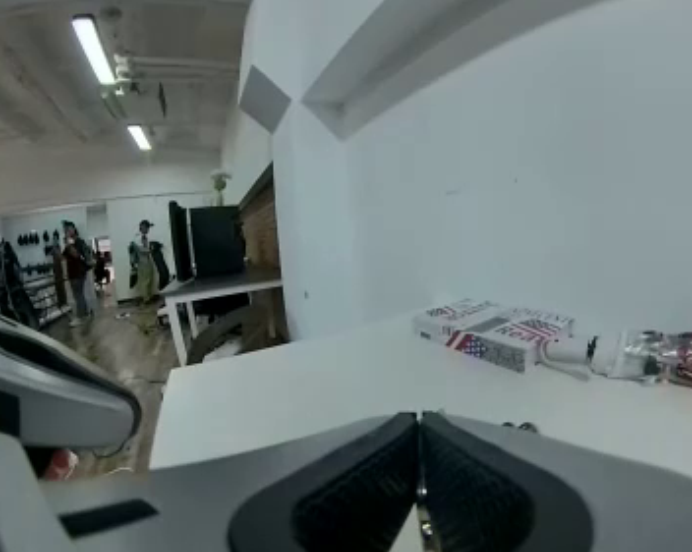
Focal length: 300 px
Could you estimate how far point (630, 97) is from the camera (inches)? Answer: 10.2
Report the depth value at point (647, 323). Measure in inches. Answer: 11.5
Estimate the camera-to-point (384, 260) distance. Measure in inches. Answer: 37.8
